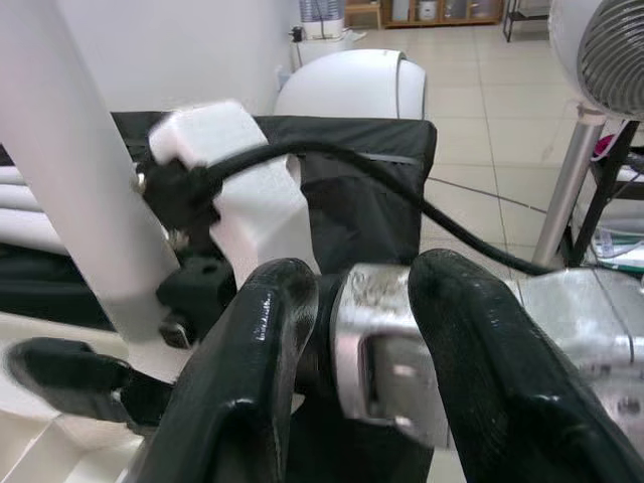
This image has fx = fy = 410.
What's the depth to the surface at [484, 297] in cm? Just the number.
7.0
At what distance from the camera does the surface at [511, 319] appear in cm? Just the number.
6.5
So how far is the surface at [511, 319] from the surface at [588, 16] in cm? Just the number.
45.7
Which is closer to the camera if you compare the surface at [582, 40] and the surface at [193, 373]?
surface at [193, 373]
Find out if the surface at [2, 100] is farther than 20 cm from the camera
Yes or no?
No
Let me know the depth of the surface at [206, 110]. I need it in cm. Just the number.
14.1
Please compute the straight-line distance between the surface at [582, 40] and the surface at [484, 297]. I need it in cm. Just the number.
45.5
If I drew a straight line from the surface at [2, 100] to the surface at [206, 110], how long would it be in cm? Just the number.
6.2
